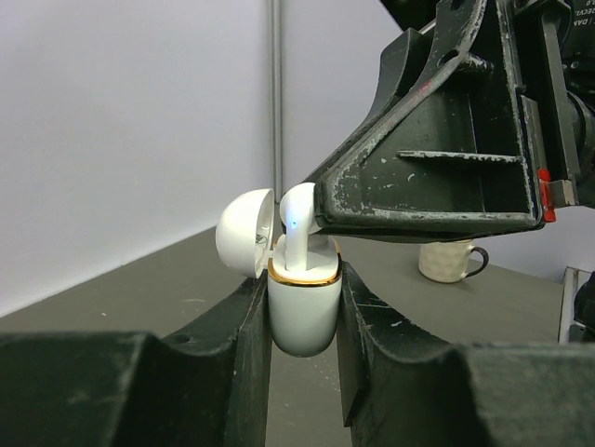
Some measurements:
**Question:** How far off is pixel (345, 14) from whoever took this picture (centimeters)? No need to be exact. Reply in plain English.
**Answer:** The z-distance from the camera to pixel (345, 14) is 82 cm.

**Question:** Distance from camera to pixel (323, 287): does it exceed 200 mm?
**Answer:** No.

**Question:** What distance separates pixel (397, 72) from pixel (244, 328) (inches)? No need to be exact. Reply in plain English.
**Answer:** Straight-line distance, pixel (397, 72) to pixel (244, 328): 5 in.

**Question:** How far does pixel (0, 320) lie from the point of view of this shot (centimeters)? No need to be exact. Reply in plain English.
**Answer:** The distance from the camera to pixel (0, 320) is 55 cm.

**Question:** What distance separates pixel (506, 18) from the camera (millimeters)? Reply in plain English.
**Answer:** The distance between the lens and pixel (506, 18) is 139 mm.

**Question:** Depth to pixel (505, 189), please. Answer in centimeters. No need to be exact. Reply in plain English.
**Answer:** In this image, the depth of pixel (505, 189) is roughly 13 cm.

